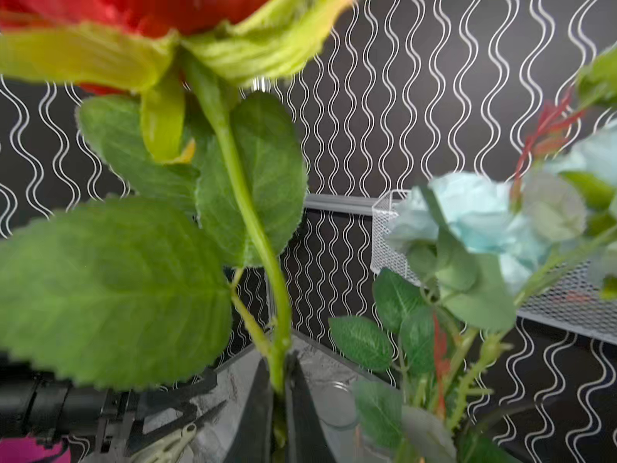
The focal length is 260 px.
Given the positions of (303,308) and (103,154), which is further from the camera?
(303,308)

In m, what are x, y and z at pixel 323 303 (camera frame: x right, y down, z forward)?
(0.036, 0.191, 0.751)

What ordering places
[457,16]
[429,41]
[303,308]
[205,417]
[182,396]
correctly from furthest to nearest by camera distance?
[303,308] > [205,417] > [429,41] > [457,16] > [182,396]

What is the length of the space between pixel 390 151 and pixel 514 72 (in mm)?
201

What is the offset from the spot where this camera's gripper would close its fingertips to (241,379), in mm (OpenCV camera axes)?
(-154, 290, 533)

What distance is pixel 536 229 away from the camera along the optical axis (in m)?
0.120

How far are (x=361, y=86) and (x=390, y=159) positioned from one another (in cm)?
15.7

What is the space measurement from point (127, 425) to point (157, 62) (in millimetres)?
286

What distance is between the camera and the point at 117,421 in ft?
0.698

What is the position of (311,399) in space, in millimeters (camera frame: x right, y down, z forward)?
(0, 44, 74)

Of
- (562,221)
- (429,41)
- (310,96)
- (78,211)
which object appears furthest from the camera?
(310,96)

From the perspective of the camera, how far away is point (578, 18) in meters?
0.368

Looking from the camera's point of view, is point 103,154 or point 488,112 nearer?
point 103,154

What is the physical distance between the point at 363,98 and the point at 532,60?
0.832ft

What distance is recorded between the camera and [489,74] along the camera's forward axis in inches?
16.95

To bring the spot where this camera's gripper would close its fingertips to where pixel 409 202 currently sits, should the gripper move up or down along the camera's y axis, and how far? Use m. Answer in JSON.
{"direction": "up", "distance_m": 0.062}

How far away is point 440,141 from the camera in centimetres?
48.9

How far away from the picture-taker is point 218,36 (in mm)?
62

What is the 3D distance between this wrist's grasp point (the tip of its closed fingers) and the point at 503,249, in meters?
0.107

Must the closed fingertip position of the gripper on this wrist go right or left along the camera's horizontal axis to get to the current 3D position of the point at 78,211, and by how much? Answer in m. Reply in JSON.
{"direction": "left", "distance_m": 0.044}

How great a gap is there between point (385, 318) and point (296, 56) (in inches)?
6.25

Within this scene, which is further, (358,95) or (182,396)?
(358,95)

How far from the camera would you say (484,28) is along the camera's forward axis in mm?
423

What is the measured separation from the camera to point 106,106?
7.1cm

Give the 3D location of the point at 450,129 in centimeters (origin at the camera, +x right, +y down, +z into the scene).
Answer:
(24.0, -16.5, 47.5)

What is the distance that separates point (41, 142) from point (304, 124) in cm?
52.0

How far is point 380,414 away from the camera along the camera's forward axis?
0.563 feet
